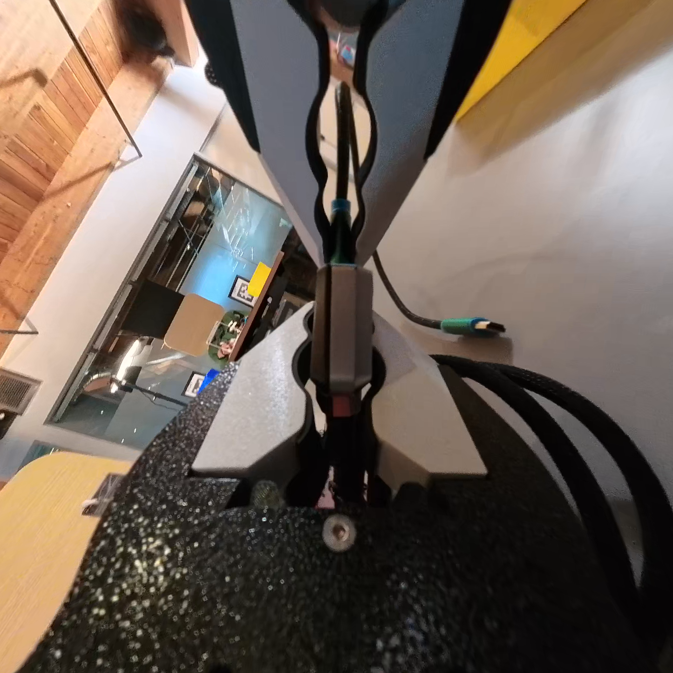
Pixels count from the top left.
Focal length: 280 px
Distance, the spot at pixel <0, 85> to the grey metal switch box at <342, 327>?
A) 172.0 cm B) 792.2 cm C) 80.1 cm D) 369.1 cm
D) 369.1 cm
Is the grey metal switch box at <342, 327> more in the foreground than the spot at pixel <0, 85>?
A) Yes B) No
A) Yes
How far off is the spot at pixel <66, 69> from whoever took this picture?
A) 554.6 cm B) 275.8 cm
B) 275.8 cm
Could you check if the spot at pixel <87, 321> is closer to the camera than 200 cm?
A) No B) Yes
A) No
